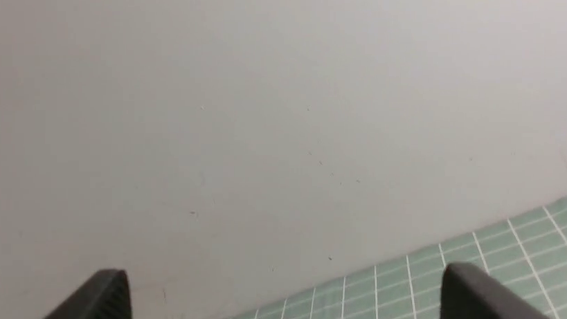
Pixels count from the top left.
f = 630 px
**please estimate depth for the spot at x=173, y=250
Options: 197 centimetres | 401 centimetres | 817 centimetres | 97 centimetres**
97 centimetres

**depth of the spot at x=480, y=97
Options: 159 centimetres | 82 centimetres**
82 centimetres

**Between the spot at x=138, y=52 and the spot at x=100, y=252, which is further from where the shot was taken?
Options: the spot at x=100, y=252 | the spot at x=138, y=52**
the spot at x=100, y=252

